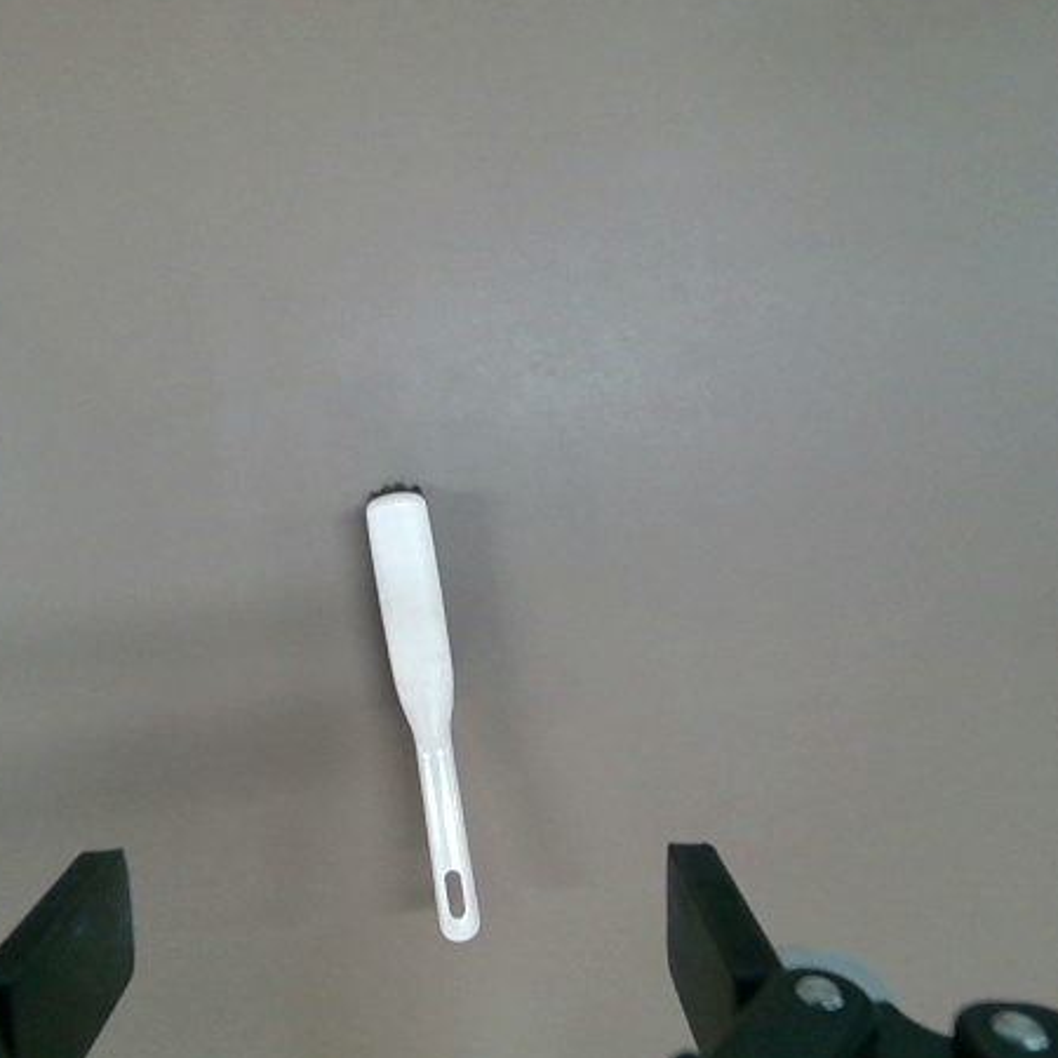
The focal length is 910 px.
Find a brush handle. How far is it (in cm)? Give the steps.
Location: (436, 762)
Edge pixels: (435, 748), (462, 942)
Size in the image = √((462 − 435)² + (942 − 748)²) = 196 px
Actual size ≈ 11.7 cm
Distance = focal length × actual size / size in the image = 910 × 11.7 / 196 = 54.3 cm
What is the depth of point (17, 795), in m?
0.617
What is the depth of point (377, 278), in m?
0.596
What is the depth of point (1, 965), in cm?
14.8
